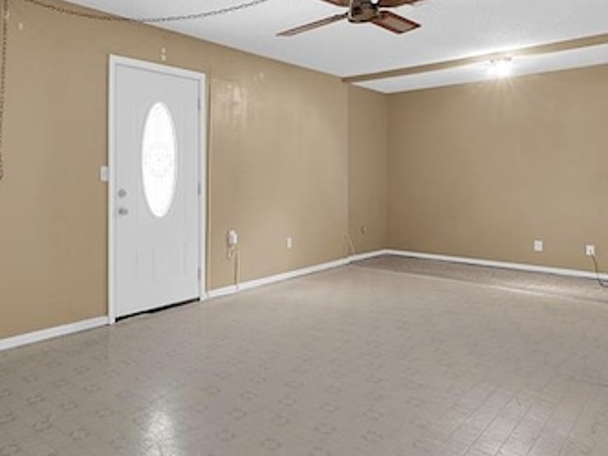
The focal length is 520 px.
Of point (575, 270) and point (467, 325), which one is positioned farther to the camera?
point (575, 270)

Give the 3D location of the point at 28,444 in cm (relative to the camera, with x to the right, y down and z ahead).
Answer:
(-128, 99, 232)

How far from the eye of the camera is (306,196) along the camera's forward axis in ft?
21.0

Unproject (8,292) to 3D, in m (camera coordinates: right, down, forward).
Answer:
(-2.06, 0.45, 3.36)

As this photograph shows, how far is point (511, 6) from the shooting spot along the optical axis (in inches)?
164

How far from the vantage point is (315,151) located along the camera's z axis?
6.51 m

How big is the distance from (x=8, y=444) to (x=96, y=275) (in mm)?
1780

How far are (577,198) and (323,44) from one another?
3.65 meters

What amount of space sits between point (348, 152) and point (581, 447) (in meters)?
4.94

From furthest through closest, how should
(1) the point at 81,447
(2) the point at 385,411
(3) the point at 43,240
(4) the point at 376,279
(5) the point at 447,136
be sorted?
(5) the point at 447,136
(4) the point at 376,279
(3) the point at 43,240
(2) the point at 385,411
(1) the point at 81,447

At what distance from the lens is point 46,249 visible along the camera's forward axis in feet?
11.7

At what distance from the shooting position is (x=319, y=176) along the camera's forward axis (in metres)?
6.61

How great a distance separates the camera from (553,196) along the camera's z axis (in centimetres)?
687

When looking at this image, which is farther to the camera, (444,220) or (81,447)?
(444,220)

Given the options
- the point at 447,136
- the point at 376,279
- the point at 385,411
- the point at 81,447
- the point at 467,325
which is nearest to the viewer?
the point at 81,447

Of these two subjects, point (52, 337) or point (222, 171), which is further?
point (222, 171)

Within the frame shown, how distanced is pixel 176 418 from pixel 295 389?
752mm

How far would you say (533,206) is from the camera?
23.0ft

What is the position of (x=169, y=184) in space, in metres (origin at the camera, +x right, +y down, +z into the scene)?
(-1.24, -0.40, 4.55)

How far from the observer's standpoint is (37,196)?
3.48 m

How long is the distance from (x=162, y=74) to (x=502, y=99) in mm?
4626

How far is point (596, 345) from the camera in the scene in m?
4.26

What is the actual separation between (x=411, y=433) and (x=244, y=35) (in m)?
3.56
